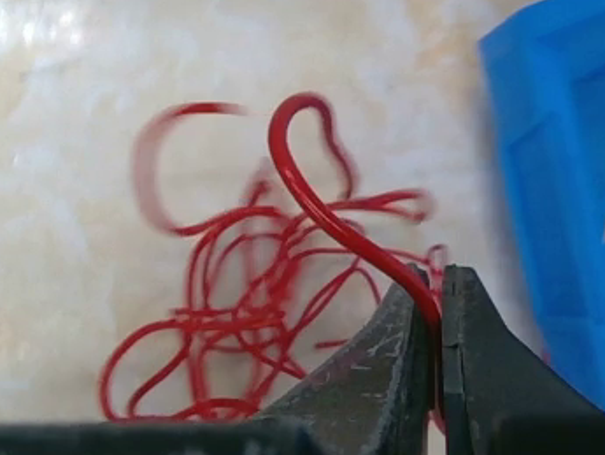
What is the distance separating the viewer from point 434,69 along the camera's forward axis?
0.307 meters

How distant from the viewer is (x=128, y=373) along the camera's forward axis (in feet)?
0.842

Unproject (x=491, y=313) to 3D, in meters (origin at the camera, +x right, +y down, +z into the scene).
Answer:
(0.029, 0.013, 0.113)

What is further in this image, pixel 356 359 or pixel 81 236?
pixel 81 236

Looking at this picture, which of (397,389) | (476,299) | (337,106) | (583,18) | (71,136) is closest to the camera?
(397,389)

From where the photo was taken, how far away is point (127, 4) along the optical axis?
0.277 meters

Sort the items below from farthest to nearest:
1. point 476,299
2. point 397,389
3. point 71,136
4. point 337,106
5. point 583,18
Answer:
1. point 337,106
2. point 71,136
3. point 583,18
4. point 476,299
5. point 397,389

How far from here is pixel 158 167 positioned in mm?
270

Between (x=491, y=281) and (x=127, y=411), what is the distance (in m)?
0.139

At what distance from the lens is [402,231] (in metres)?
0.290

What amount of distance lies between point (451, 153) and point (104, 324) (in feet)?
0.463

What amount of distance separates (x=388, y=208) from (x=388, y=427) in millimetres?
218

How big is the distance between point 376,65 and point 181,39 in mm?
74

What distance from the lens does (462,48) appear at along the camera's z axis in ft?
1.023

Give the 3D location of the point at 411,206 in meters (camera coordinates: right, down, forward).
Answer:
(0.043, -0.008, 0.293)

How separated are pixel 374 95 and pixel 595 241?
4.08 inches

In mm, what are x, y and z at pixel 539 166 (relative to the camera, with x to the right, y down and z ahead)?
(84, -22, 260)

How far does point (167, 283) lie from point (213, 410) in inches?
1.72

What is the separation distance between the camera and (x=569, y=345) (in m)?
0.255

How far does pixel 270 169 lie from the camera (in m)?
0.280

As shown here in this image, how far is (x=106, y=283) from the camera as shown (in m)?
0.260

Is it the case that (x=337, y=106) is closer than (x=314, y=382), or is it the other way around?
(x=314, y=382)

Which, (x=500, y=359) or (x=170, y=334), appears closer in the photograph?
(x=500, y=359)
